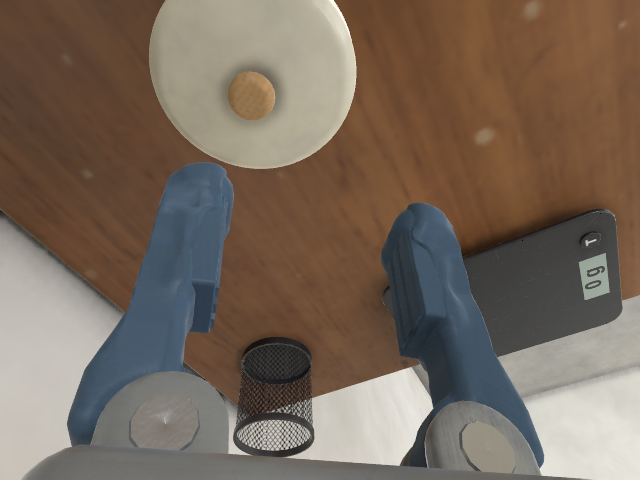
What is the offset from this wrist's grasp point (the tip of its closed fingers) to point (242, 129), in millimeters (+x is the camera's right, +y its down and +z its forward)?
(-37, -50, 98)

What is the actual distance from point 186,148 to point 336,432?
708 mm

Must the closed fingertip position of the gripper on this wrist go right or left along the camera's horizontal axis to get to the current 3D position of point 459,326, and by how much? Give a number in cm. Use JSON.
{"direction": "right", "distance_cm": 3.2}

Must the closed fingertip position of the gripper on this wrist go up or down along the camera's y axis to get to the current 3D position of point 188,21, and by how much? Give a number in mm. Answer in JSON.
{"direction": "up", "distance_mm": 90}

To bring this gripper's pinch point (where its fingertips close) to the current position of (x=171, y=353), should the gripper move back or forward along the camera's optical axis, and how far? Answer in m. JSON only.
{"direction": "back", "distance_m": 0.051}

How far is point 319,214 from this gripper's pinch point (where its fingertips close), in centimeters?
26.5

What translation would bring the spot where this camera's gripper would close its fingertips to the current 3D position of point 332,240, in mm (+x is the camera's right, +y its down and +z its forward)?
(14, 6, 284)

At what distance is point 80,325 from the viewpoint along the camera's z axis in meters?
0.407

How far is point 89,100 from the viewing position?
0.315m

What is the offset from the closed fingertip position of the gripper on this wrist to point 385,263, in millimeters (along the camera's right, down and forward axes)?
(21, 13, 2)

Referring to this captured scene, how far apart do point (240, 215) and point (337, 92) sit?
0.194m

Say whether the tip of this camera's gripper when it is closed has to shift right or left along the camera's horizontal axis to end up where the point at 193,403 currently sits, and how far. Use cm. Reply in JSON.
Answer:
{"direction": "left", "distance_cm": 1.6}

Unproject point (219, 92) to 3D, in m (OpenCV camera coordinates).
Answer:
(-0.048, -0.070, 0.208)

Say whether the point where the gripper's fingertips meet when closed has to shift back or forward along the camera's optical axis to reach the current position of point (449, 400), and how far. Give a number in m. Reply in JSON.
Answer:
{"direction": "back", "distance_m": 0.041}

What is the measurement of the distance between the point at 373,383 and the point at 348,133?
1.045 m

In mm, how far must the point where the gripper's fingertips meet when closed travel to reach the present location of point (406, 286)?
33

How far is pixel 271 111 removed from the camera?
0.215 m

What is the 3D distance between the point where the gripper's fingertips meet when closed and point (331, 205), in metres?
0.260

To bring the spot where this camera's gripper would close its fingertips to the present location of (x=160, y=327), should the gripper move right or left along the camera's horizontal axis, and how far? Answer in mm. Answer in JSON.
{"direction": "left", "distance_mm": 25}

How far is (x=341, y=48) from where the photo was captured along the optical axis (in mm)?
202
